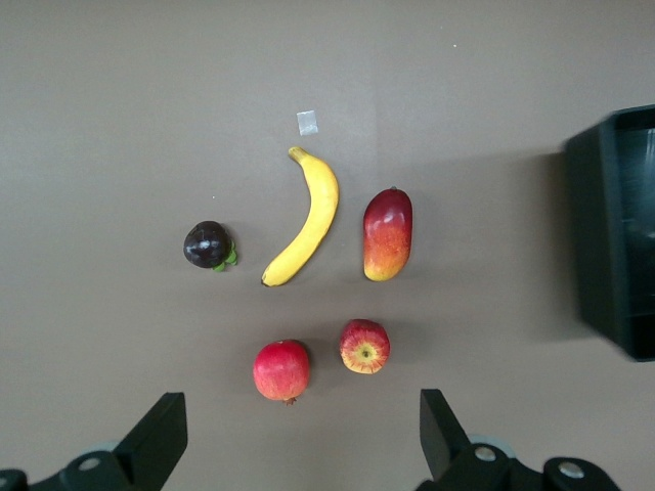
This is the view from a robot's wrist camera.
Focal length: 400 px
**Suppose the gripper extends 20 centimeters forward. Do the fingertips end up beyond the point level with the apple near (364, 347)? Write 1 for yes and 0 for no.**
0

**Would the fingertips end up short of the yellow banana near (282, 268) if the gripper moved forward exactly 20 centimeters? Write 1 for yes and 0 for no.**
1

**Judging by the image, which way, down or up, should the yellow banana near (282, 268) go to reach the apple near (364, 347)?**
Down

